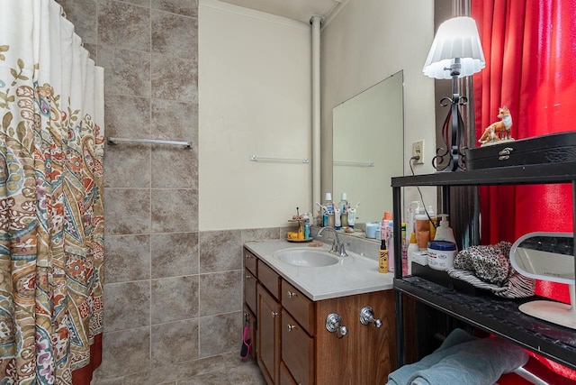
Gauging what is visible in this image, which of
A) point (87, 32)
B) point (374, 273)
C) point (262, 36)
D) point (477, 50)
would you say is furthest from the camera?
point (262, 36)

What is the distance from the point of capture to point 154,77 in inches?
71.4

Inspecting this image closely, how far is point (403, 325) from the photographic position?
39.6 inches

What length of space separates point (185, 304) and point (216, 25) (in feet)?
6.39

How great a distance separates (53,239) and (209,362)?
1303 mm

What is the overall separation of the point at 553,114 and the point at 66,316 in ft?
6.12

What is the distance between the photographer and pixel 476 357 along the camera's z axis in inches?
30.1

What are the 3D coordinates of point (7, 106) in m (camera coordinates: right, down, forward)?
(-0.93, -0.29, 0.91)

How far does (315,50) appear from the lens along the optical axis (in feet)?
7.01

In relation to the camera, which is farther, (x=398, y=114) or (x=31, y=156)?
(x=398, y=114)

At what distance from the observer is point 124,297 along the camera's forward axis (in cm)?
174

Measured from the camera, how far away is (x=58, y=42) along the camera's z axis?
3.69ft

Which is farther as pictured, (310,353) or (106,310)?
(106,310)

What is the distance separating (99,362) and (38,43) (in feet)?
5.38

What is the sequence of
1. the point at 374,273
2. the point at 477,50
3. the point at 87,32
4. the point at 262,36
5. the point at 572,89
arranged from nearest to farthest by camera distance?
1. the point at 572,89
2. the point at 477,50
3. the point at 374,273
4. the point at 87,32
5. the point at 262,36

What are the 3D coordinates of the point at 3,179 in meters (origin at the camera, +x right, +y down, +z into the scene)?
(-0.95, -0.04, 0.92)

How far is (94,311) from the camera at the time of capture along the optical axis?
1.49 m

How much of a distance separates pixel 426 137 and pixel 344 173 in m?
0.68

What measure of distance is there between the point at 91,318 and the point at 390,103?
1.98m

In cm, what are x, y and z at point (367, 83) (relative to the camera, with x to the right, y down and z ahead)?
(48, -66, 166)

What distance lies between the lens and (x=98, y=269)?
1.51m

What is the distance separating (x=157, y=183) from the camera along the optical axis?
181cm

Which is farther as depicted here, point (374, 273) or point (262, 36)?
point (262, 36)
